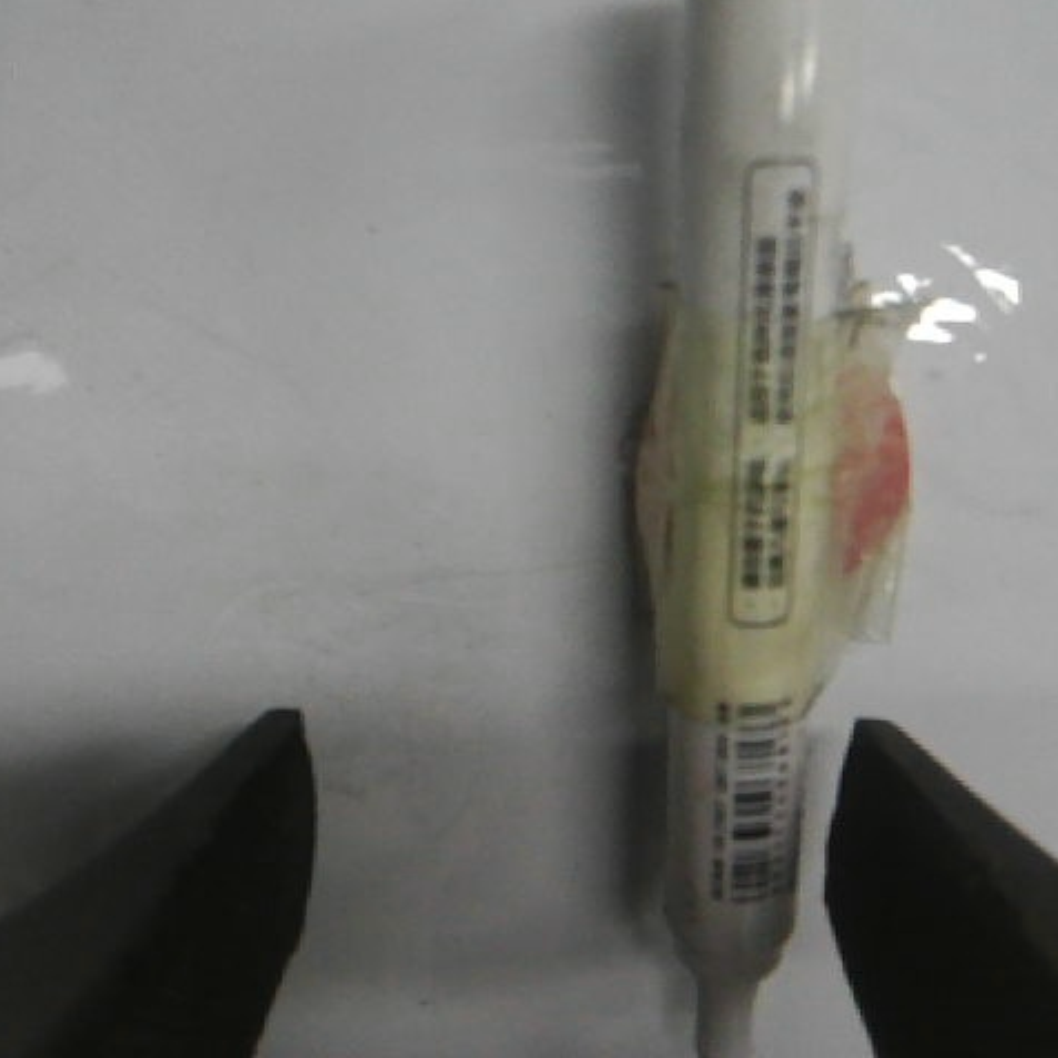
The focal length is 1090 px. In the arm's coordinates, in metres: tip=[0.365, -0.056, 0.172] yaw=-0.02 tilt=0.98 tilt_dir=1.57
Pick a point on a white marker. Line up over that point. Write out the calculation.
White marker: pixel (756, 434)
Spot straight below the gripper: (572, 864)
Gap right in the picture ≈ 0.016 m
Gap up in the picture ≈ 0.021 m
Picture right, in the arm's axes = (cos(yaw), sin(yaw)) = (cos(-0.02), sin(-0.02)) = (1.000, -0.020)
Picture up, in the arm's axes = (-sin(yaw), cos(yaw)) = (0.020, 1.000)
Move = gap right · picture right + gap up · picture up = 0.016 · (1.000, -0.020) + 0.021 · (0.020, 1.000) = (0.016, 0.021) m
New position = tip + move = (0.365, -0.056) + (0.016, 0.021) = (0.381, -0.035) m
Length of the move = √(0.016² + 0.021²) = 0.026 m
Already lined up (within 0.02 m)? 0.026 ≥ 0.02, so no
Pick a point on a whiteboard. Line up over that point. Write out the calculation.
Whiteboard: pixel (201, 325)
Spot straight below the gripper: (572, 864)
Gap right in the picture ≈ -0.043 m
Gap up in the picture ≈ 0.043 m
Picture right, in the arm's axes = (cos(yaw), sin(yaw)) = (cos(-0.02), sin(-0.02)) = (1.000, -0.020)
Picture up, in the arm's axes = (-sin(yaw), cos(yaw)) = (0.020, 1.000)
Move = gap right · picture right + gap up · picture up = -0.043 · (1.000, -0.020) + 0.043 · (0.020, 1.000) = (-0.042, 0.044) m
New position = tip + move = (0.365, -0.056) + (-0.042, 0.044) = (0.323, -0.012) m
Length of the move = √((-0.042)² + 0.044²) = 0.061 m
Already lined up (within 0.02 m)? 0.061 ≥ 0.02, so no
